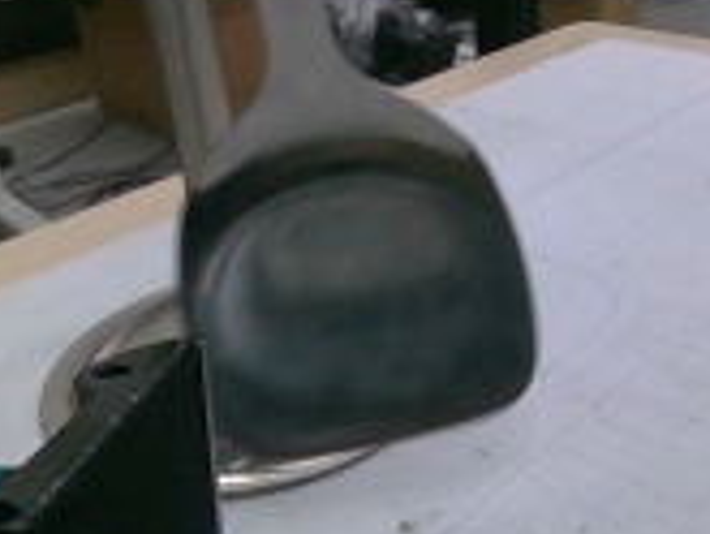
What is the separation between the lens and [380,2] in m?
2.729

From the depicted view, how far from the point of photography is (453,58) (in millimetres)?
2700

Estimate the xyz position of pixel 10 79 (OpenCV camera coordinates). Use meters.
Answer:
(-0.940, -0.510, 2.763)

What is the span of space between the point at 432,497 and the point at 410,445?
27mm

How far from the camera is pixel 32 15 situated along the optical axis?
2752 mm

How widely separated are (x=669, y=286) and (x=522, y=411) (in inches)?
4.26

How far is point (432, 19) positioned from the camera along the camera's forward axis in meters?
2.795

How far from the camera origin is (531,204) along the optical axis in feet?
1.543

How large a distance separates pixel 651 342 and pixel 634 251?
0.075 metres

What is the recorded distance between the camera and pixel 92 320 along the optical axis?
15.92 inches

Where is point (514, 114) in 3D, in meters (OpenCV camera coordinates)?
(0.101, -0.095, 0.588)

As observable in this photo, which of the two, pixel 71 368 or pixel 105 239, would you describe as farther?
pixel 105 239

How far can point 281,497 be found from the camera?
0.293m

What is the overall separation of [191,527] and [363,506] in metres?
0.200

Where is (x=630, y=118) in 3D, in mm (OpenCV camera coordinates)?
(170, -91, 567)

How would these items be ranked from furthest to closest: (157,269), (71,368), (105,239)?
(105,239)
(157,269)
(71,368)

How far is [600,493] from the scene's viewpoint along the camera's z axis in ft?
0.917

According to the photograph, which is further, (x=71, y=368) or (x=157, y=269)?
(x=157, y=269)

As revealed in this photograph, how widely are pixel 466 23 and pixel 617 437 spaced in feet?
9.459

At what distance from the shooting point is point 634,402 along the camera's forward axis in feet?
1.041

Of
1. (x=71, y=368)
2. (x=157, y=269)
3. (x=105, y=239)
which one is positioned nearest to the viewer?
(x=71, y=368)

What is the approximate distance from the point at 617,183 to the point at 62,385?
0.290 metres
